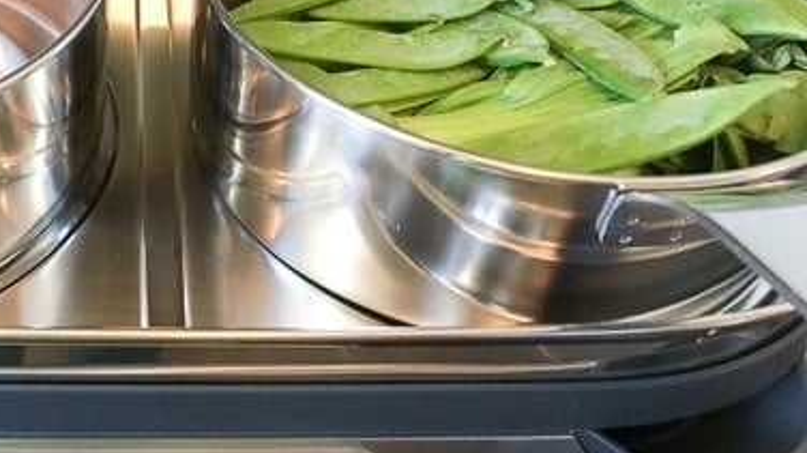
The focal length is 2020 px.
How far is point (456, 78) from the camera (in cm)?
67.1
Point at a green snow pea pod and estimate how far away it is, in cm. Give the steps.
Location: (629, 129)
Opposite edges: (473, 151), (790, 86)
Apparent size = √((790 − 473)² + (151 − 86)²) = 324 px
Physical size ≈ 10.1 cm
Distance = focal length × physical size / apparent size = 2020 × 10.1 / 324 = 63.0 cm
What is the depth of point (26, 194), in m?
0.64
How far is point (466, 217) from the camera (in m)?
0.60
